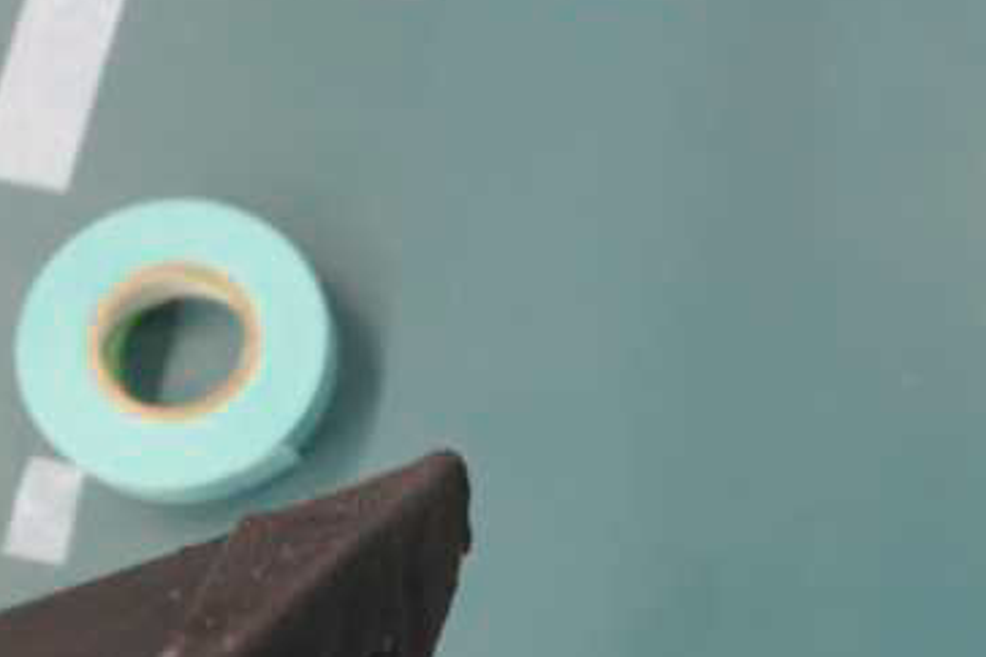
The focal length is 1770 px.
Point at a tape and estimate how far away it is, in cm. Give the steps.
Position in the image: (142, 256)
Opposite edges: (17, 351), (332, 351)
Apparent span = 332 − 17 = 315 px
True span ≈ 5.5 cm
Distance = focal length × true span ÷ apparent span = 1770 × 5.5 ÷ 315 = 30.9 cm
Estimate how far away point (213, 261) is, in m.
0.32
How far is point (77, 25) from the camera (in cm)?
34.2
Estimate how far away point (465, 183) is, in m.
0.34
